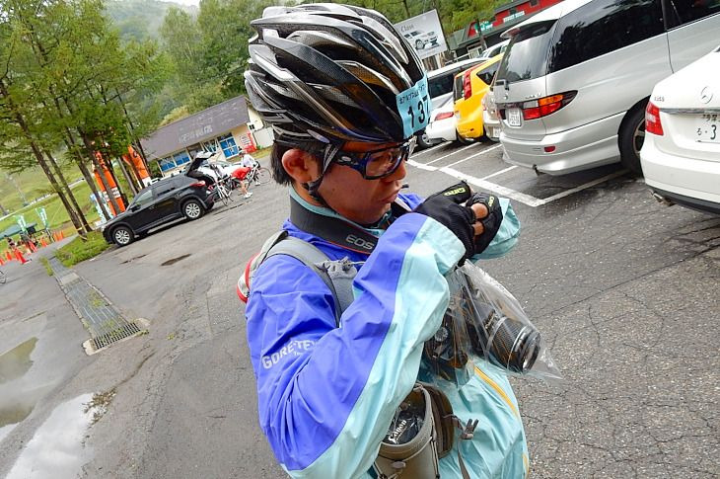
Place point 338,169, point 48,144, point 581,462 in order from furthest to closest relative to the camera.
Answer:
point 48,144 > point 581,462 > point 338,169

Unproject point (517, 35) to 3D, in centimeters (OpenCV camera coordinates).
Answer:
(193, -250, 562)

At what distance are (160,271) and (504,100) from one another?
793 centimetres

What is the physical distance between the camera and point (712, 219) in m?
3.83

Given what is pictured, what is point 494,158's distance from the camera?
855 cm

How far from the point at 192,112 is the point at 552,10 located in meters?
62.7

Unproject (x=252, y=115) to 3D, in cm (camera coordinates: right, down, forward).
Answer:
(-1110, -1278, 4722)

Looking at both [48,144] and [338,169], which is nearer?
[338,169]

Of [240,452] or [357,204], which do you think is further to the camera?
[240,452]

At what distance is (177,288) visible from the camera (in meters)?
8.20

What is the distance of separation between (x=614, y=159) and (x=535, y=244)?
1516mm

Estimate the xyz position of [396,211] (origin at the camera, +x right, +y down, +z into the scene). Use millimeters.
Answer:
(108, -83, 1383)

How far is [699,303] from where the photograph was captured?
2936 mm

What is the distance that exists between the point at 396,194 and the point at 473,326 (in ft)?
1.32

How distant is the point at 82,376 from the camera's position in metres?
5.77

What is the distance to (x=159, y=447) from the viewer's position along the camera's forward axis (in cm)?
375

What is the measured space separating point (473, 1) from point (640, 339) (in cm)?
3489

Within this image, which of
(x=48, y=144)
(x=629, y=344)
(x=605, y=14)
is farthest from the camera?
(x=48, y=144)

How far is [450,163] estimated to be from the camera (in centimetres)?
959

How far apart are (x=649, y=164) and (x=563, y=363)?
1.79 meters

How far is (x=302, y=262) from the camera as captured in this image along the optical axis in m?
1.07

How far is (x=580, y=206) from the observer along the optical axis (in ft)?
16.8

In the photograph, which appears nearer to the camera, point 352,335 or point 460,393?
point 352,335
